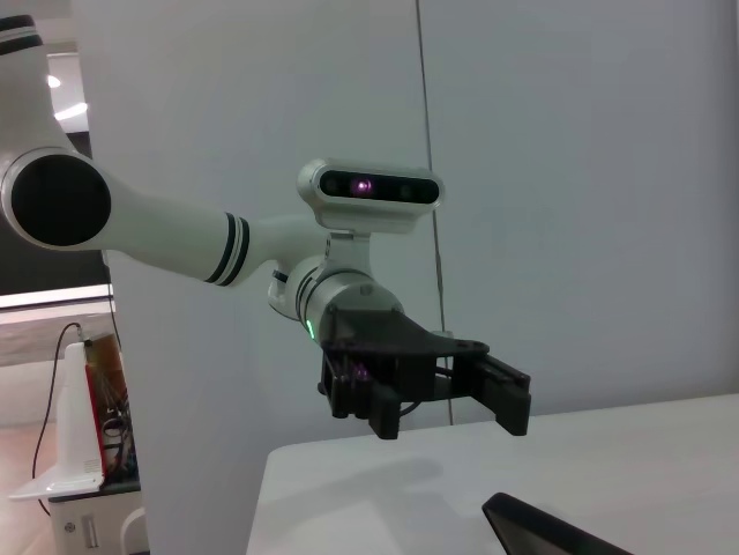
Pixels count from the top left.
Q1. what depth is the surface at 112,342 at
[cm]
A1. approx. 218.3 centimetres

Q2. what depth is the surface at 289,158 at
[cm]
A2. approx. 81.5 centimetres

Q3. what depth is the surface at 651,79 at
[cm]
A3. approx. 80.6 centimetres

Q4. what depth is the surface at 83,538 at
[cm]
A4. approx. 211.7 centimetres

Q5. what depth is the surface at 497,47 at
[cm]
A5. approx. 79.3 centimetres

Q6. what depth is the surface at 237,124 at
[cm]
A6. approx. 80.4 centimetres

